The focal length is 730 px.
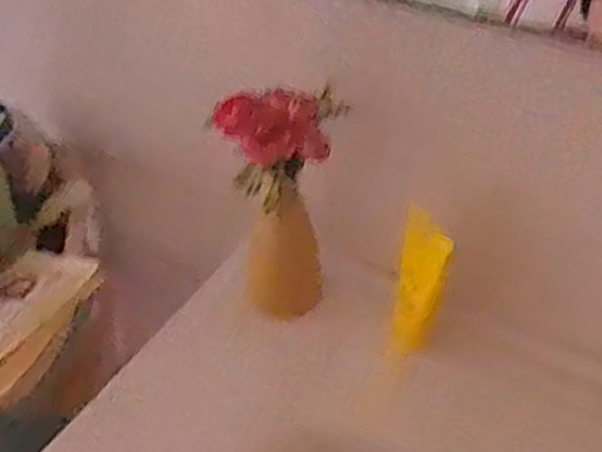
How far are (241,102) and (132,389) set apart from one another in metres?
0.261

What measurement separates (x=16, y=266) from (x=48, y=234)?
72mm

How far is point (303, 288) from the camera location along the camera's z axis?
0.671 meters

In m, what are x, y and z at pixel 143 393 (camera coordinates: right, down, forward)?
(-0.134, 0.143, 0.627)

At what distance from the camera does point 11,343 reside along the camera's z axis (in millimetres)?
617

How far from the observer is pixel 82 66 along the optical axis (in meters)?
1.003

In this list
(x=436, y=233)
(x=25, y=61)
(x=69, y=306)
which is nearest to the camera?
(x=436, y=233)

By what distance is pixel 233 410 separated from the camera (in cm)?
64.5

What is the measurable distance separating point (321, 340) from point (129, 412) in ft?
0.589

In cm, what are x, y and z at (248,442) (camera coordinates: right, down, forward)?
(-4.6, 18.6, 63.9)

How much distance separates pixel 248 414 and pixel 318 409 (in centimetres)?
6.3

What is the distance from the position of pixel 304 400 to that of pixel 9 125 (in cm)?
41.8

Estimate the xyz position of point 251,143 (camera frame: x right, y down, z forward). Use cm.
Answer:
(-3.8, -6.3, 55.7)

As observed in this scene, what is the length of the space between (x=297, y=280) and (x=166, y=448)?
181 millimetres

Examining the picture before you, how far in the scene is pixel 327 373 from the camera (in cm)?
66.6

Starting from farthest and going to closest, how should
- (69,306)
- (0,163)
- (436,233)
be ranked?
(0,163)
(69,306)
(436,233)

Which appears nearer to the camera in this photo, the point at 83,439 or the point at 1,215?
the point at 83,439

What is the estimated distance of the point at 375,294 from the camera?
69.0 centimetres

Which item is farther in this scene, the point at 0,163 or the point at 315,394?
the point at 0,163

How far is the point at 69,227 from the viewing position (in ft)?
2.529

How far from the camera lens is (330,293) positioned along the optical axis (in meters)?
0.696

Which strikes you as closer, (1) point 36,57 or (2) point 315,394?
(2) point 315,394

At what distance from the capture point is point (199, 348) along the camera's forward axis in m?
0.657
